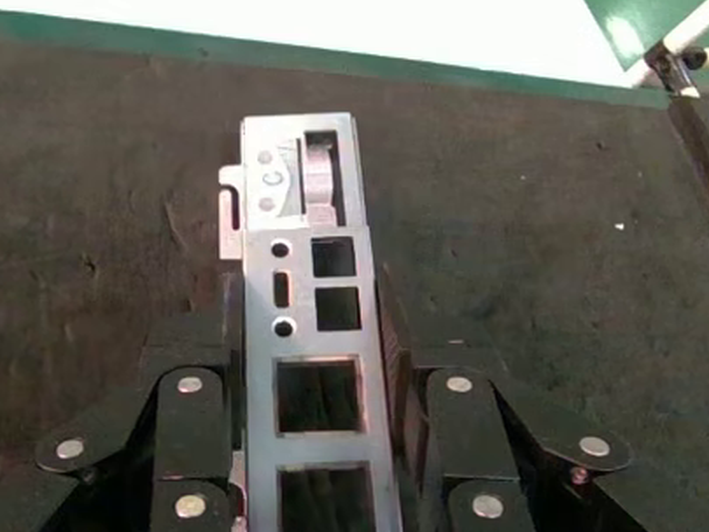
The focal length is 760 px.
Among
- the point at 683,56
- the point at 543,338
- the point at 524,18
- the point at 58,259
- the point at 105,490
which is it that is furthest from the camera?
the point at 683,56

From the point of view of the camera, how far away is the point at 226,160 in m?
0.203

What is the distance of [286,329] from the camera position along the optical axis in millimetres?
157

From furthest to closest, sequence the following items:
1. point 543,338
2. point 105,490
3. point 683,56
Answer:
1. point 683,56
2. point 543,338
3. point 105,490

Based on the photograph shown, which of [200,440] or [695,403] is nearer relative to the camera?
[200,440]

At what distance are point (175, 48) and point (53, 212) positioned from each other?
6.8 centimetres

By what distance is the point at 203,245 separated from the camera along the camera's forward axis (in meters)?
0.187

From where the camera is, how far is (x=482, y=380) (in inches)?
4.92

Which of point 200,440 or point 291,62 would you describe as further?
point 291,62

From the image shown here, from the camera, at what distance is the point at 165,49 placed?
0.694ft

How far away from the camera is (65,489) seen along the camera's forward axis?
0.315ft

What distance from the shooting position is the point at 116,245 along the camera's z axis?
0.176m

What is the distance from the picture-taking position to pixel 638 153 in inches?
11.21

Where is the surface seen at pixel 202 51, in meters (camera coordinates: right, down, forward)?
(-0.045, -0.063, 0.220)

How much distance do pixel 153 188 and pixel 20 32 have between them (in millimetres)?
56

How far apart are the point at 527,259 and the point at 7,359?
15.1 cm

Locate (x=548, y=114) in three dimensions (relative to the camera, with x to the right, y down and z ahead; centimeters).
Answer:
(6.6, -5.2, 27.4)

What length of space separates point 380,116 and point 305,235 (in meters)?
0.083

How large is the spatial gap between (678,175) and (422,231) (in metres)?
0.117

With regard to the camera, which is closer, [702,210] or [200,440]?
[200,440]

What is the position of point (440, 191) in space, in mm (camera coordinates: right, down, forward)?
(25, -22, 233)

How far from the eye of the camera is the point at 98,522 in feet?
0.340

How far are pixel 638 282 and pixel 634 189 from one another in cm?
3.8
